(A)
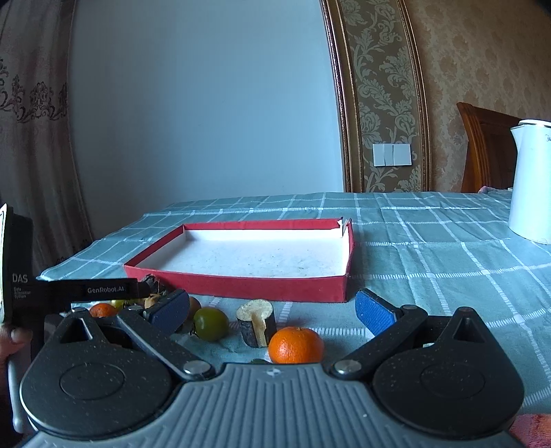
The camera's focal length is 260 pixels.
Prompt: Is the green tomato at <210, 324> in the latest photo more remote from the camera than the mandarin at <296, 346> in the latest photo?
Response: yes

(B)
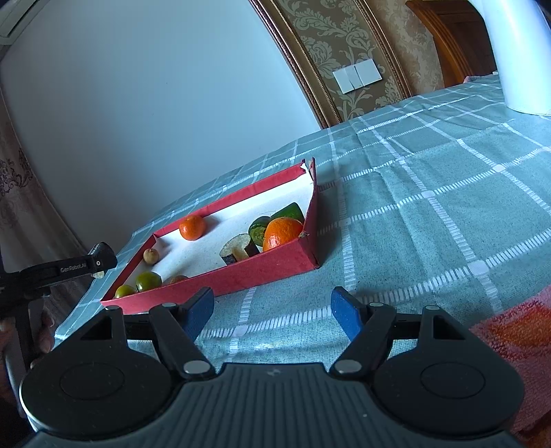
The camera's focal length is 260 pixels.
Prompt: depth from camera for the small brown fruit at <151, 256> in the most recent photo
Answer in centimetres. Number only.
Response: 40

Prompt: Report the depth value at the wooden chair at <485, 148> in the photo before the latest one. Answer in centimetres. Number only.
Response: 83

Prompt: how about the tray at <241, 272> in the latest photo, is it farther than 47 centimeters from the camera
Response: no

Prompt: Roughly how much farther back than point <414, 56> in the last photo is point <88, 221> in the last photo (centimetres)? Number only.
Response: 23

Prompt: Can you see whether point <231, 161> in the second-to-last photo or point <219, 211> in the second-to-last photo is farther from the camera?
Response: point <231, 161> in the second-to-last photo

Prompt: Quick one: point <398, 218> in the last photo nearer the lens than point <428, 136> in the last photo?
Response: yes

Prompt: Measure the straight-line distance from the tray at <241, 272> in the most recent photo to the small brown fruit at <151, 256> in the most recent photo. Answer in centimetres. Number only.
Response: 25

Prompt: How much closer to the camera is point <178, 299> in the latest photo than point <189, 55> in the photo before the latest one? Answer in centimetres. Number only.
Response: 61

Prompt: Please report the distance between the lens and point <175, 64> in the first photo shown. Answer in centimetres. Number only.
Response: 88

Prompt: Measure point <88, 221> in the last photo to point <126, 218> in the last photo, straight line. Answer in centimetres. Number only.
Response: 23

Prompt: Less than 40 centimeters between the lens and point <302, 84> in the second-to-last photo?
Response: no

